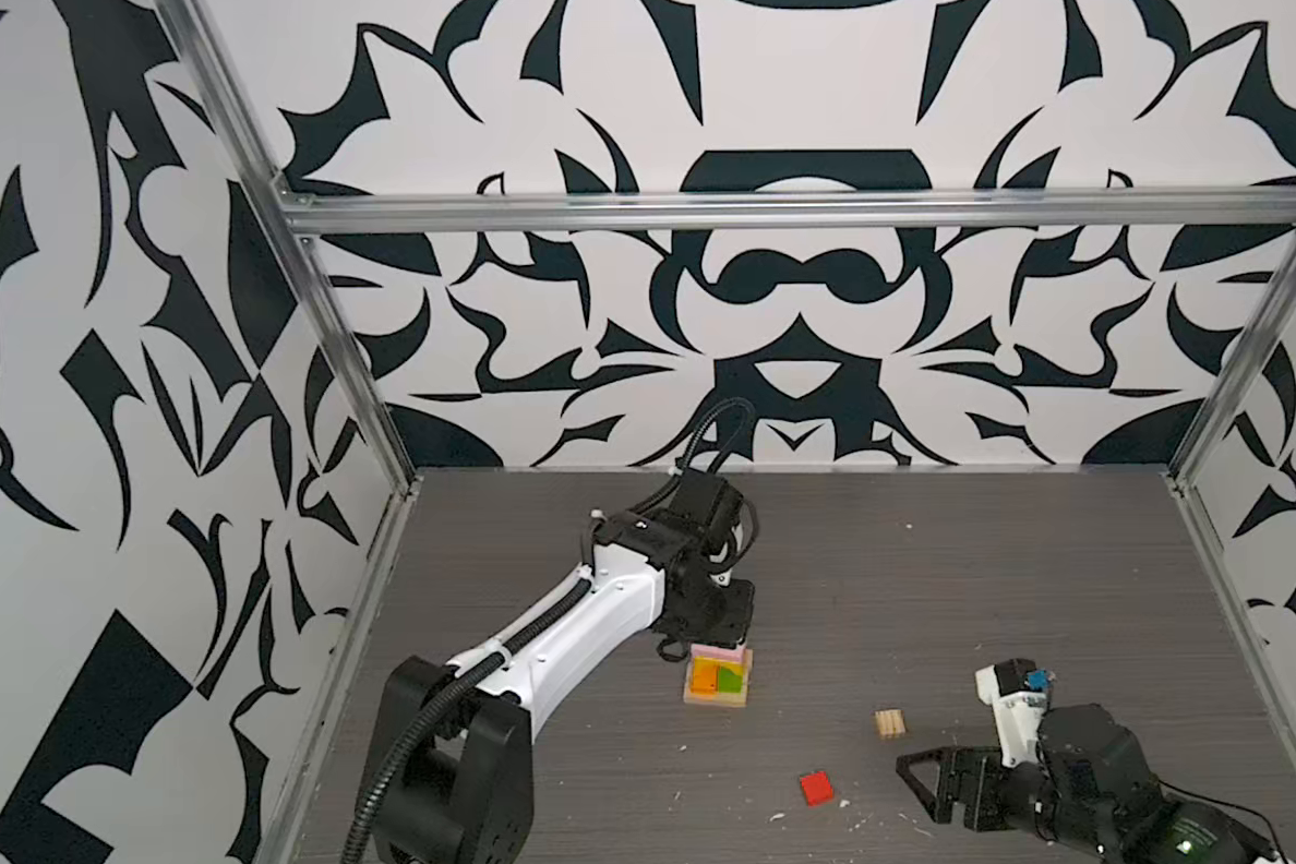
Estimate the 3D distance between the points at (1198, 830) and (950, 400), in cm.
74.2
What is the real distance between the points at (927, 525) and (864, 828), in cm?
47.8
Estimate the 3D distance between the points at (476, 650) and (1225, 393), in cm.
106.8
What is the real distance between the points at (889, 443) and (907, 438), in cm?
2.7
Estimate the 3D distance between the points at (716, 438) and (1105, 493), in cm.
59.0
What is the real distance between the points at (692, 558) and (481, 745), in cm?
24.6
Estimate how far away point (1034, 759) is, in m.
0.732
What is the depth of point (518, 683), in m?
0.510
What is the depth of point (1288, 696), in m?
1.049
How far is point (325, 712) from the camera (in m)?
1.045
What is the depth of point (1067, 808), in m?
0.649
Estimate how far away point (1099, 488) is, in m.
1.244
